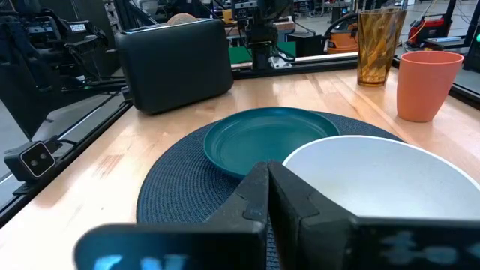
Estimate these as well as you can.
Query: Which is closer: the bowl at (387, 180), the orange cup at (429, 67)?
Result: The bowl
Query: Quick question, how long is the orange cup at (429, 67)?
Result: 4.7 inches
